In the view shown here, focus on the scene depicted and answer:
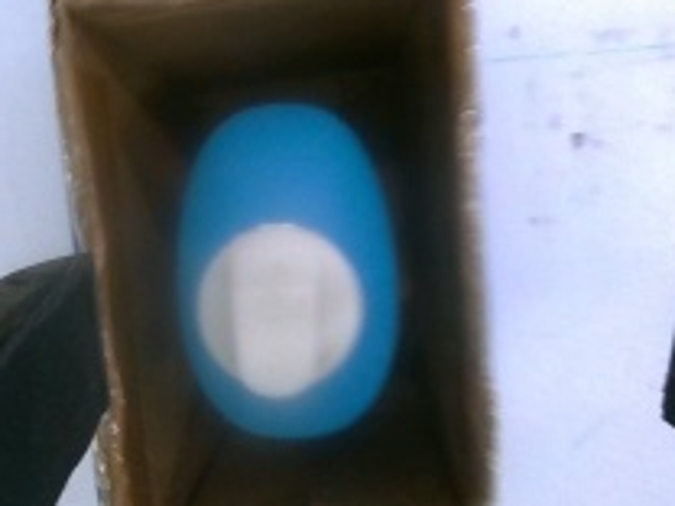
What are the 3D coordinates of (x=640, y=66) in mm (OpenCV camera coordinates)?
(141, -87, 331)

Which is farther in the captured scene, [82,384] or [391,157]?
[391,157]

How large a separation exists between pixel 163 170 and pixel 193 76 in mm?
40

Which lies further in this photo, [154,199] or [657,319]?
[657,319]

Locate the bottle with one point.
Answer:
(287,274)

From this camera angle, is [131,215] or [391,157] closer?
[131,215]

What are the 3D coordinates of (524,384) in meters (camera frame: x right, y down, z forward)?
(0.089, 0.063, 0.340)

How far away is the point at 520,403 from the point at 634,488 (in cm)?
6.8

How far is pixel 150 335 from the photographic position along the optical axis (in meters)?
0.21

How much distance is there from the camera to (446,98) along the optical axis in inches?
7.35

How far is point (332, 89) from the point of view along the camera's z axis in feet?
1.01

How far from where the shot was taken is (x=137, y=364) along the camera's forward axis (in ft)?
0.63

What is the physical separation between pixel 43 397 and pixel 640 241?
0.31 metres

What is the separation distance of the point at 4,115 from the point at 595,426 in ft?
1.06

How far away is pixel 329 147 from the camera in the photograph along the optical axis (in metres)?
0.17

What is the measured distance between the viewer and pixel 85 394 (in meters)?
0.09

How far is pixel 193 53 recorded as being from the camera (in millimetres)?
224

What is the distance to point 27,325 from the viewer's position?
7.8cm
